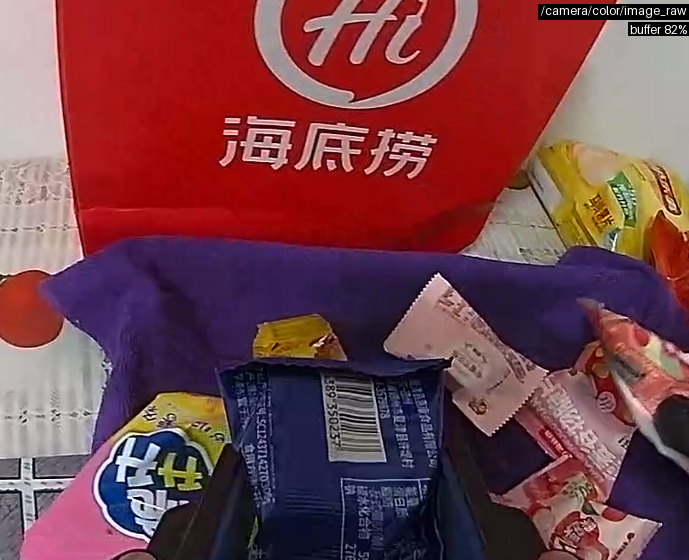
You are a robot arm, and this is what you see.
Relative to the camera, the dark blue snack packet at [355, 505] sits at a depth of 10.5 centimetres.
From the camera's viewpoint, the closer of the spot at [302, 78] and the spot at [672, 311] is the spot at [302, 78].
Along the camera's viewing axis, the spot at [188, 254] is 24.9 centimetres out.
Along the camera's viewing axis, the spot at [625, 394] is 16.8 centimetres out.
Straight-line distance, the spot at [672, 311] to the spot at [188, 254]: 29.6 centimetres.
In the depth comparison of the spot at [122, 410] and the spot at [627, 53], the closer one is the spot at [122, 410].
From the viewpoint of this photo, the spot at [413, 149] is 24.8 centimetres away.
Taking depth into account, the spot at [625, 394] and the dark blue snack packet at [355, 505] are 11.3 centimetres apart.
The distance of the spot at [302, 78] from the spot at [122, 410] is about 14.4 centimetres.
